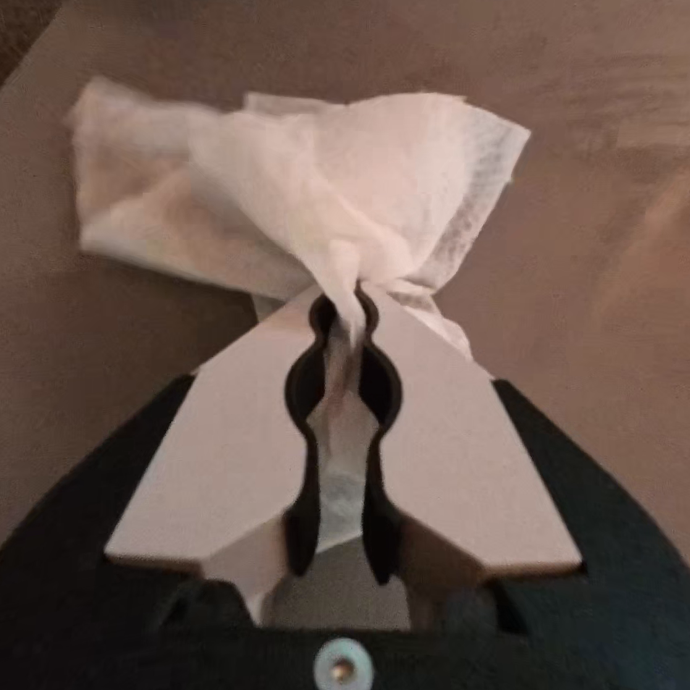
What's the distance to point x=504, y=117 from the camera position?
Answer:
6.2 inches
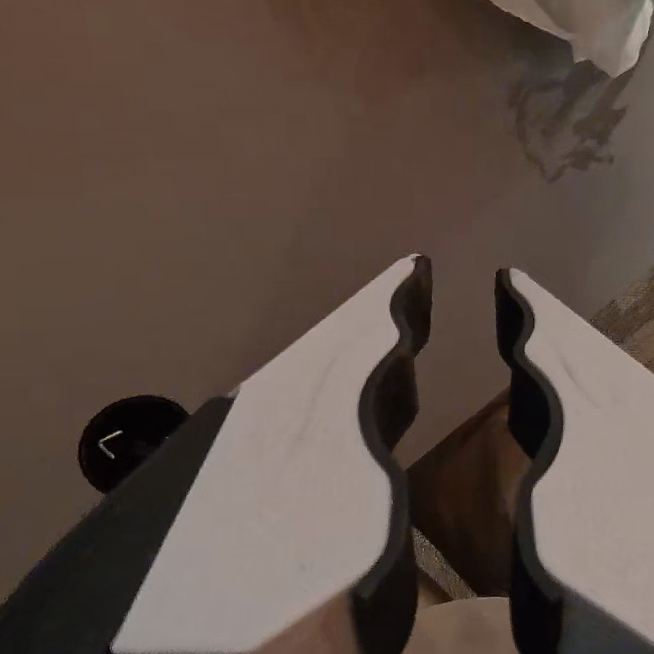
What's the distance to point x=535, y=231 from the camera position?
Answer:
11.4 inches
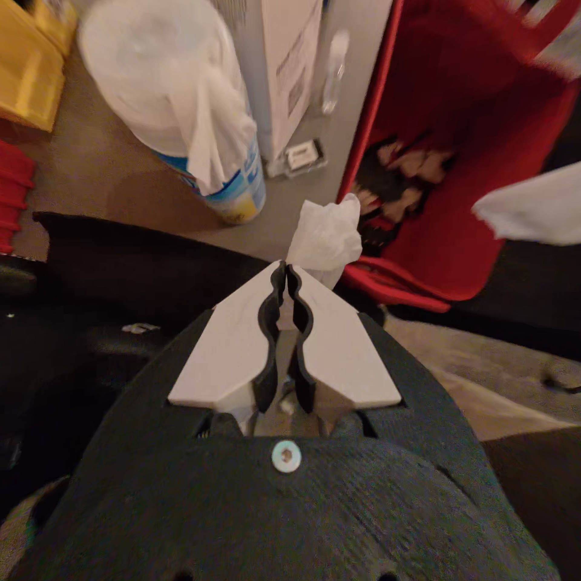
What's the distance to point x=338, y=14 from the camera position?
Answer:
13.6 inches
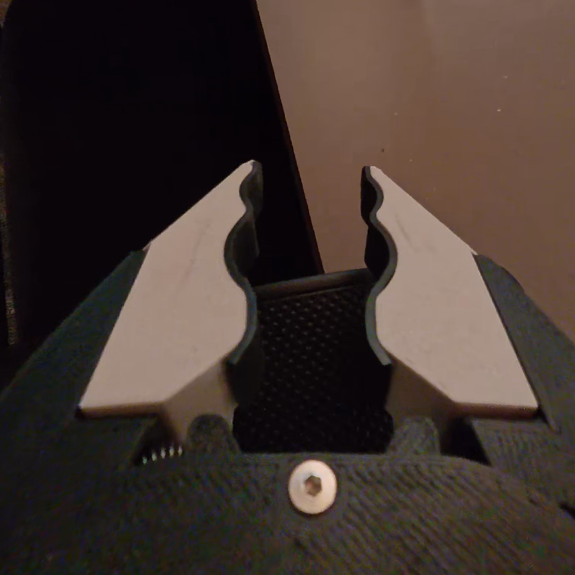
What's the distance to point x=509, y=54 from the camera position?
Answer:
9.3 inches
